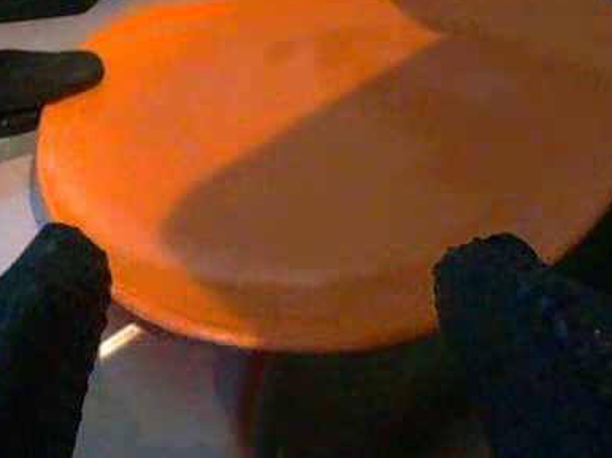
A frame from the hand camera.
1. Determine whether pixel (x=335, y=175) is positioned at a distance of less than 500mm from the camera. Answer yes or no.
yes
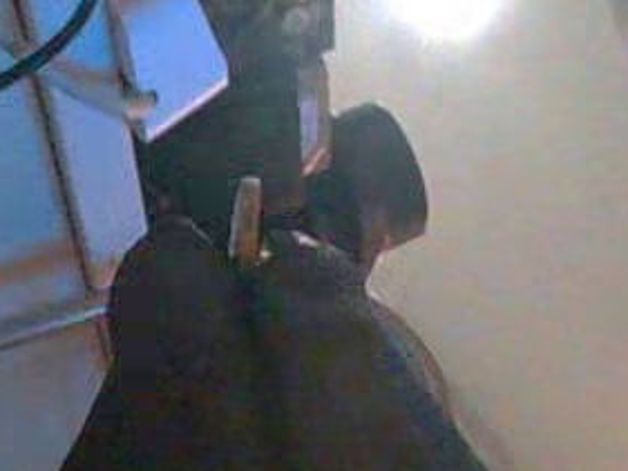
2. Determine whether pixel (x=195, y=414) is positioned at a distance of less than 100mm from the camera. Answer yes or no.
yes
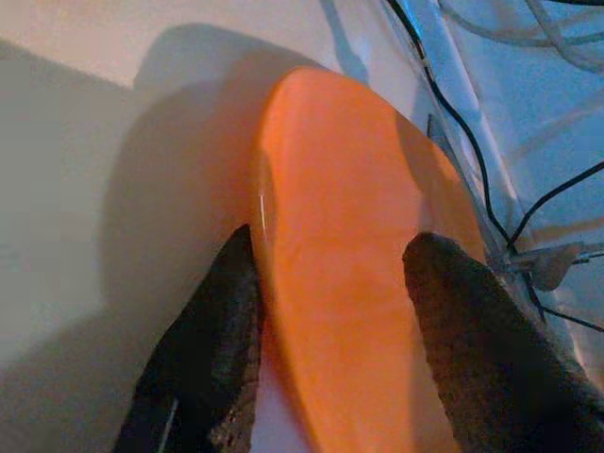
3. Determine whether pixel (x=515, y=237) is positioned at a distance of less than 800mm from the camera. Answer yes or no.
yes
